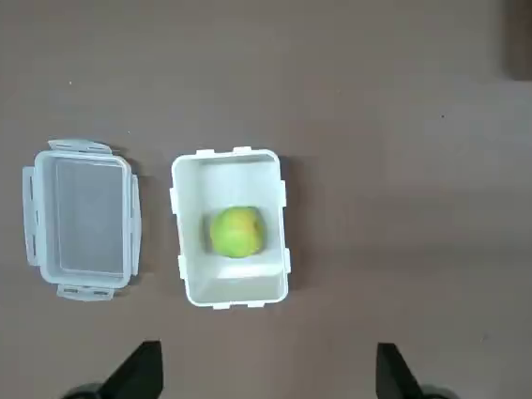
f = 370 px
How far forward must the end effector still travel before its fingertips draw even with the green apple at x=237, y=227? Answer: 405 millimeters
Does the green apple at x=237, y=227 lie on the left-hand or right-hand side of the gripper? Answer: Left
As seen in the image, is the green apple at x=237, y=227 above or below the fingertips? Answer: Above
